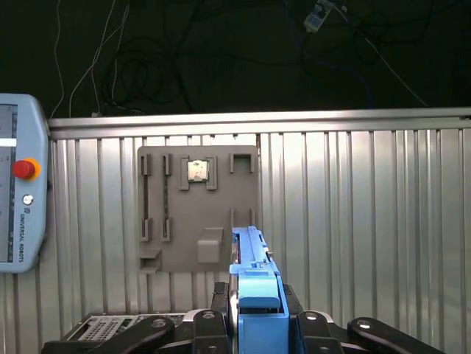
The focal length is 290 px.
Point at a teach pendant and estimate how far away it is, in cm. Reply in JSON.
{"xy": [22, 192], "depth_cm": 47.5}
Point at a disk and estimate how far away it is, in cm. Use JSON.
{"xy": [252, 251], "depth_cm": 18.3}
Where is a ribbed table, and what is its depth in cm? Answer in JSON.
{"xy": [368, 222], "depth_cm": 51.3}
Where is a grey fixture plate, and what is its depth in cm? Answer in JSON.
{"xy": [199, 214], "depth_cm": 50.3}
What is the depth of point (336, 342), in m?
0.09
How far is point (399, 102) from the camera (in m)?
1.35
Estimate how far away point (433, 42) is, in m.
1.34
